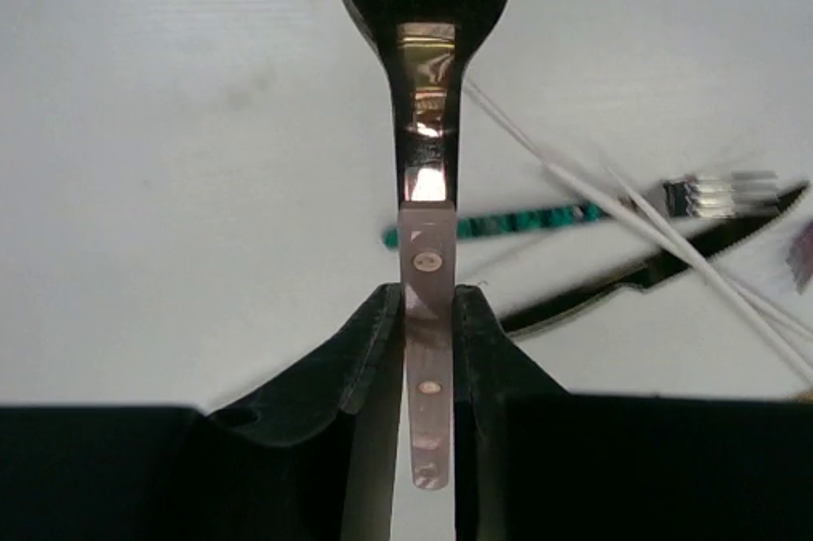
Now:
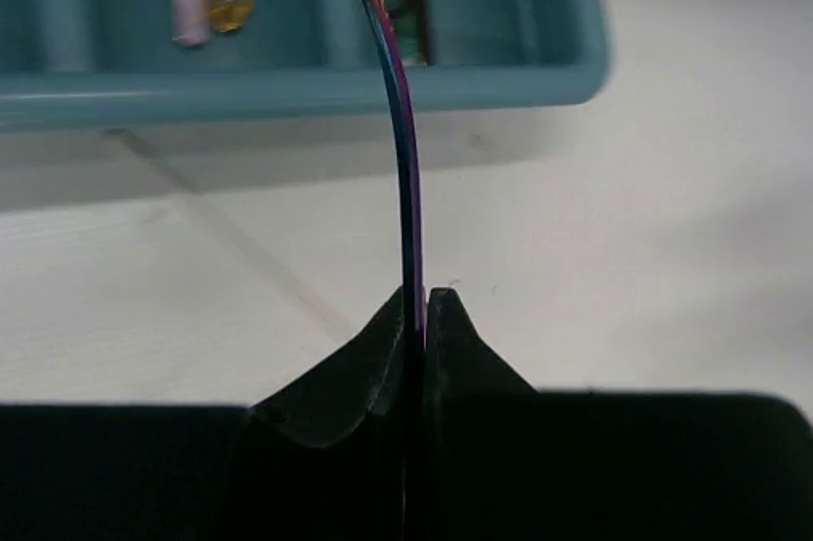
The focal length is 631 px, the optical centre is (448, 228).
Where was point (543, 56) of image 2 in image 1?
out of view
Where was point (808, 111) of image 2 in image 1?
out of view
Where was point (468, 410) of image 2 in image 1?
on the gripper
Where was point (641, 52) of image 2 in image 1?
out of view
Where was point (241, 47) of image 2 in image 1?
out of view
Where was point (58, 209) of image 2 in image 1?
out of view
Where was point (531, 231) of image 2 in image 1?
out of view
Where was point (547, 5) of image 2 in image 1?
out of view
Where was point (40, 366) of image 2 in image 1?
[132, 62]
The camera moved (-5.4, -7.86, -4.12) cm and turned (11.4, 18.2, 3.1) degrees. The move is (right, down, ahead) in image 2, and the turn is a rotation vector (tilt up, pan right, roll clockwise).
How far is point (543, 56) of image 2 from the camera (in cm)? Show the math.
Same point in image 1: out of view, so can't triangulate
Depth by eye ≈ 35.0 cm
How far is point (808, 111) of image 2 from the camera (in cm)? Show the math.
Same point in image 1: out of view, so can't triangulate
Depth by eye ≈ 56.4 cm
